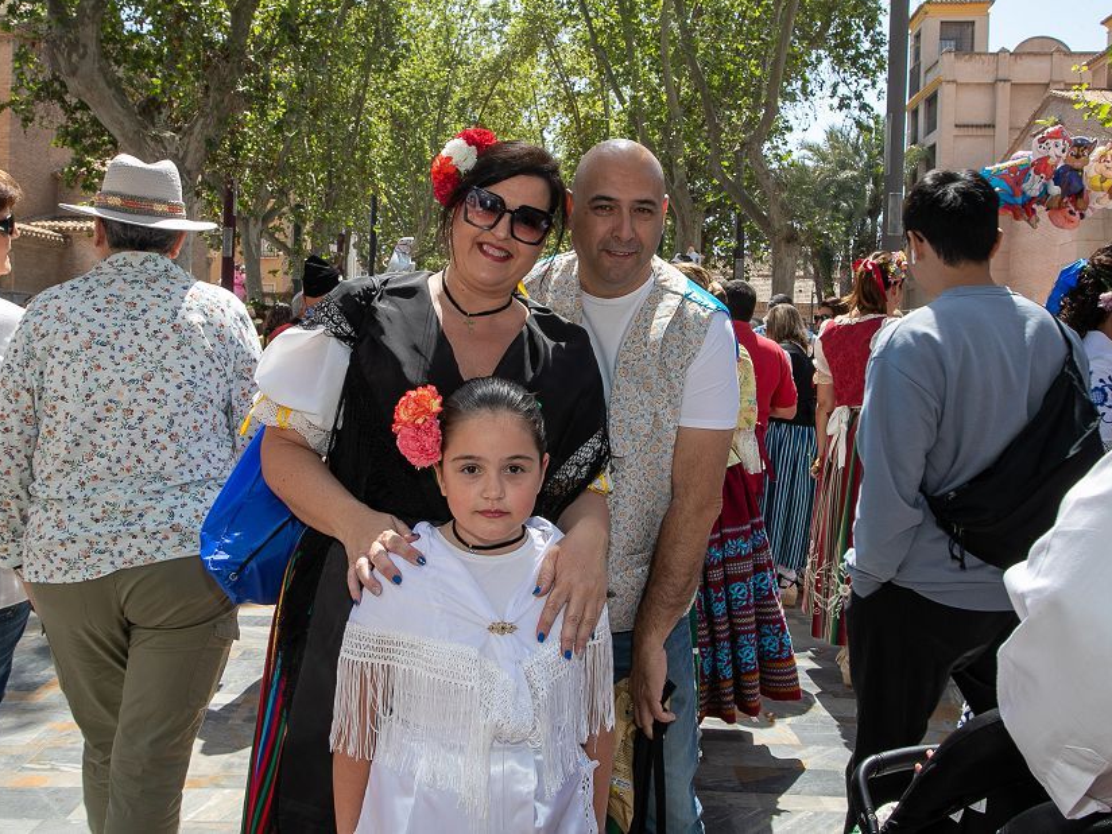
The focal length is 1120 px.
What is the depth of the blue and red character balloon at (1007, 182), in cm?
456.2
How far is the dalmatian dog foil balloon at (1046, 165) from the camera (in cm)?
454.7
